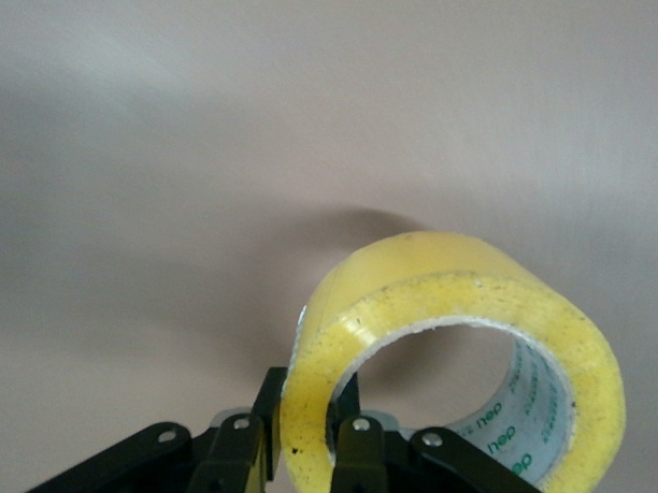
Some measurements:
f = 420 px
Tell me how far it is between point <349, 346> and point <231, 135>. Report lengths in cm. Digits only.
12.9
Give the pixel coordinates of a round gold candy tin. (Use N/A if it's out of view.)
N/A
i need the depth for point <429, 475>
Report lengths in cm. Digits only.
10.2
